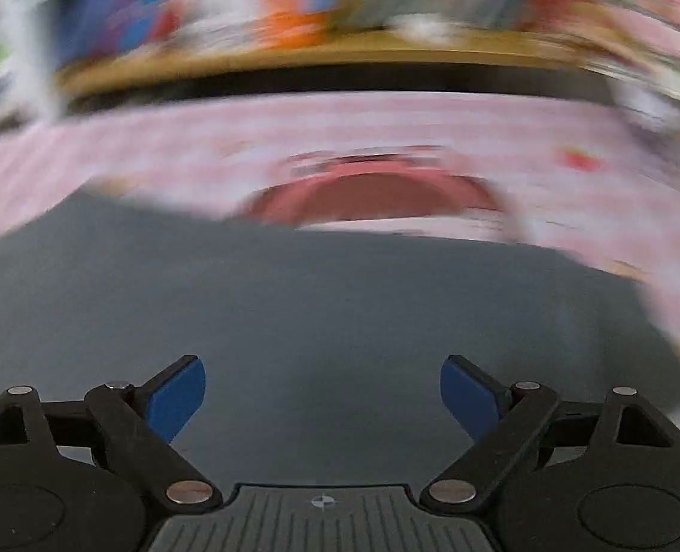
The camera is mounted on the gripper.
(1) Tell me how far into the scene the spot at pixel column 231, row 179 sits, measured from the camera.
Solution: 34.0cm
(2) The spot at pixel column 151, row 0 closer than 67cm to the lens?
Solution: yes
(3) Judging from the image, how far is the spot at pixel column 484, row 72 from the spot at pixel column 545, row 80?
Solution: 8.8cm
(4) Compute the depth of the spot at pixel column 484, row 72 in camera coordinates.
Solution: 51.0cm
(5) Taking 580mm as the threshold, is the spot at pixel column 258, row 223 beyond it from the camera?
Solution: no
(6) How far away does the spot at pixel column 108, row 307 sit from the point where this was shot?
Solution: 24.6cm
